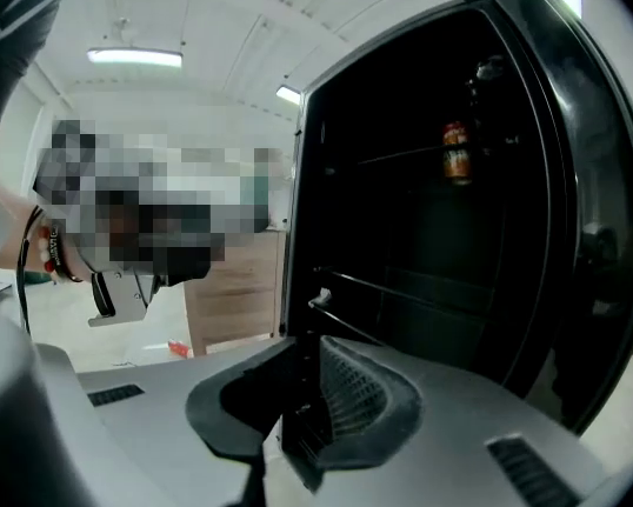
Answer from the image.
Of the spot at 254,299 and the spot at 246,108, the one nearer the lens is the spot at 254,299.
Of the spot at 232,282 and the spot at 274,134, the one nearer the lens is the spot at 232,282.
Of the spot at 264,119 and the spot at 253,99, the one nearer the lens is the spot at 253,99.
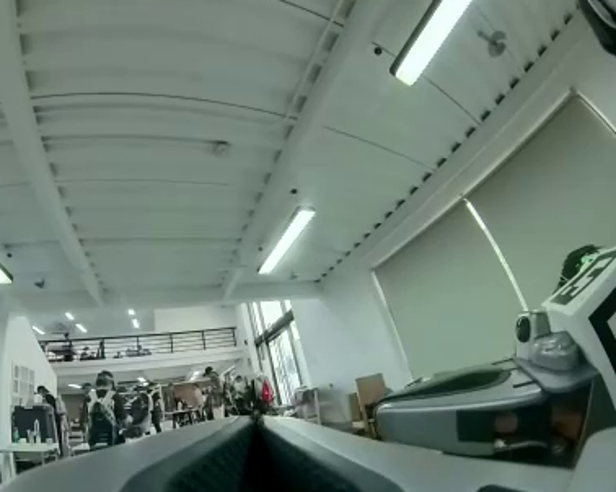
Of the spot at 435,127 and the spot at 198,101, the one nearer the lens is the spot at 198,101.
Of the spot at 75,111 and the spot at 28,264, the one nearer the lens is the spot at 75,111.
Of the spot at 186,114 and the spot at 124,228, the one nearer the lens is the spot at 186,114.
